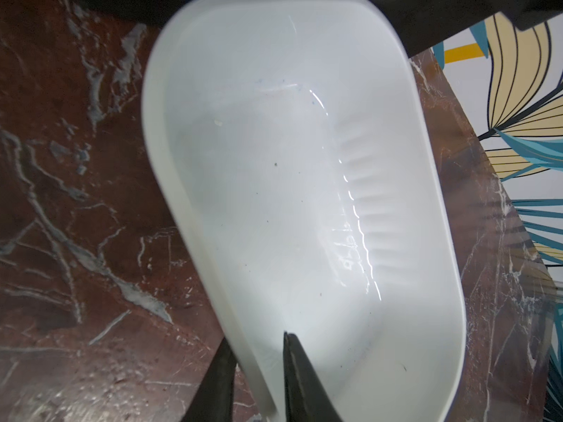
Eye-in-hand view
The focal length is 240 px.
(1) Is the separation between the spot at 487,228 and the camera under 0.16 meters? Yes or no?
Solution: No.
(2) the depth at the spot at 537,191?
Solution: Estimated at 0.458 meters.
(3) Say whether the spot at 512,71 is located less than 0.1 meters from the camera that shot this. Yes or no?
Solution: No.
(4) Quick check: how far is the spot at 537,191 from the spot at 512,71?
Solution: Close to 0.244 meters.
